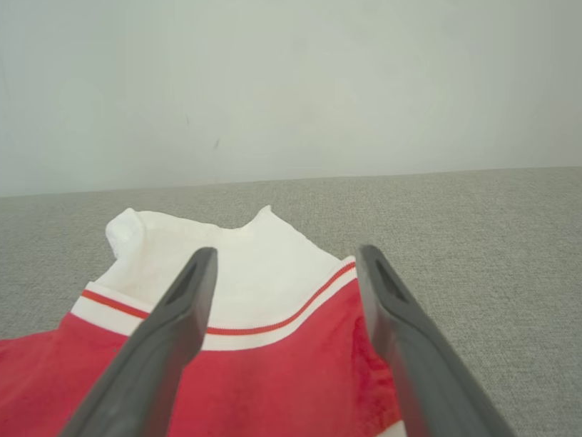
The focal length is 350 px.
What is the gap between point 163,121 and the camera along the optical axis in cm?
49.6

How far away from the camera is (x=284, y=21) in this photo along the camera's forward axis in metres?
0.432

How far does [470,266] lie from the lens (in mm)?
219

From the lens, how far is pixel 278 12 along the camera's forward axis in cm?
42.8

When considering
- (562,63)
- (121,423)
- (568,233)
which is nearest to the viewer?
(121,423)

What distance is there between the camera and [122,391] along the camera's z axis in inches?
2.49

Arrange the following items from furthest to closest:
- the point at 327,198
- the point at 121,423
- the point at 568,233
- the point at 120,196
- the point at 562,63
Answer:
1. the point at 562,63
2. the point at 120,196
3. the point at 327,198
4. the point at 568,233
5. the point at 121,423

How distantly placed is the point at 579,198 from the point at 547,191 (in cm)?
2.5

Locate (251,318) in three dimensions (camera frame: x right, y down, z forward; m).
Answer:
(-0.021, 0.054, 0.186)

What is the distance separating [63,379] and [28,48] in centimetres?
47.9

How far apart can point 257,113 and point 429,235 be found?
1.030 ft

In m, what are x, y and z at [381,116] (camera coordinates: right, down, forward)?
(0.120, -0.134, 0.473)

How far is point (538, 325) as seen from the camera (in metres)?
0.175

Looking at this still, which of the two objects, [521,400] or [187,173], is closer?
[521,400]

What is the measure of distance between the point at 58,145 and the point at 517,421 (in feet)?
1.995

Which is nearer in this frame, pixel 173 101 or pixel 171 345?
pixel 171 345

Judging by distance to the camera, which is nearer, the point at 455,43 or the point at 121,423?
the point at 121,423

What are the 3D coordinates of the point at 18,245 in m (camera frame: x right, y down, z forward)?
(-0.217, 0.022, 0.277)

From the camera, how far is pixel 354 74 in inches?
17.83

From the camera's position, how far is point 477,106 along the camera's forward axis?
458 millimetres

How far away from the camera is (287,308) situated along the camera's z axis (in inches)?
7.51

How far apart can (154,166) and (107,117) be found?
3.42 inches

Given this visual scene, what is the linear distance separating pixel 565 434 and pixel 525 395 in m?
0.020
